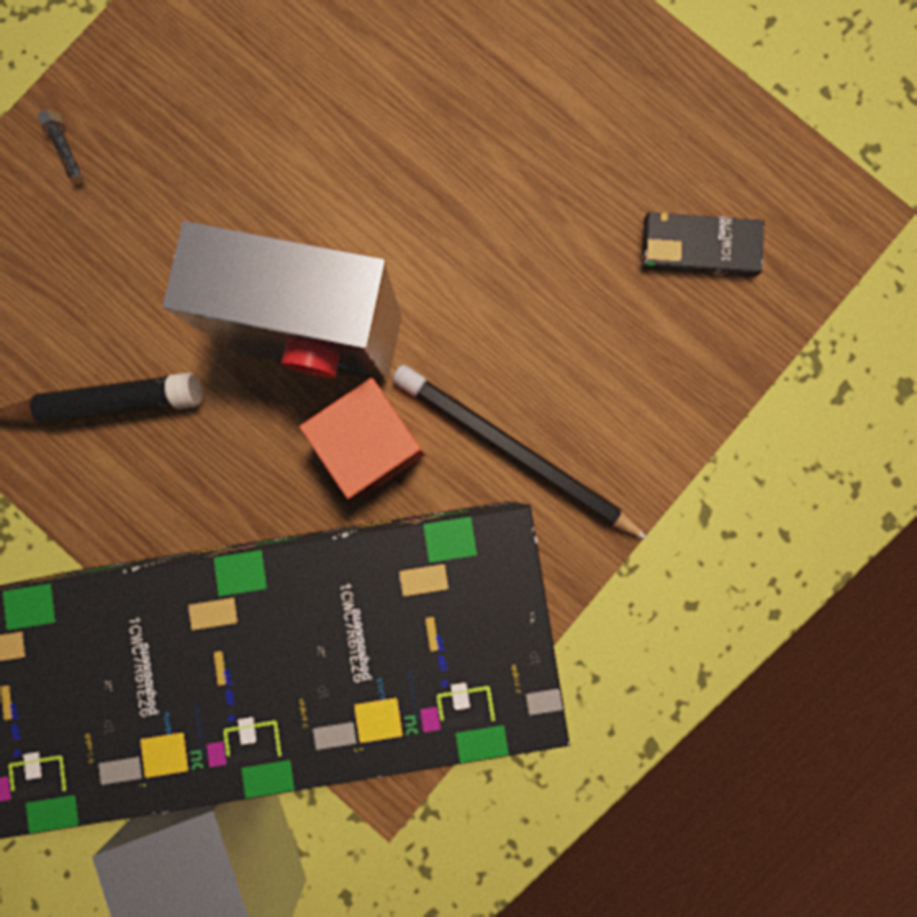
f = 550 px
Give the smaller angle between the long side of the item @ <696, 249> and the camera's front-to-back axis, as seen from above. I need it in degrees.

86°

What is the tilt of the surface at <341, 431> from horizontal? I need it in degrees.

0°

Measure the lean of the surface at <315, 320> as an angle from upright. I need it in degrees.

90°

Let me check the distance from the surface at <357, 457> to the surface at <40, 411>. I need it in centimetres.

14.8 centimeters

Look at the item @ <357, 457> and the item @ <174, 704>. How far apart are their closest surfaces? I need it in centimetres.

1.2 centimeters

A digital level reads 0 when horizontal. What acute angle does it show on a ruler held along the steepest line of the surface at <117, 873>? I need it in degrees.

0°

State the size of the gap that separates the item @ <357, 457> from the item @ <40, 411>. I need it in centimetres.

5.7 centimeters

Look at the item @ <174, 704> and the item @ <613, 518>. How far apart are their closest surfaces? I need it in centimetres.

1.5 centimeters

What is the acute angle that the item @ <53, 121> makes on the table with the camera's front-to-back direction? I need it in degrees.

26°

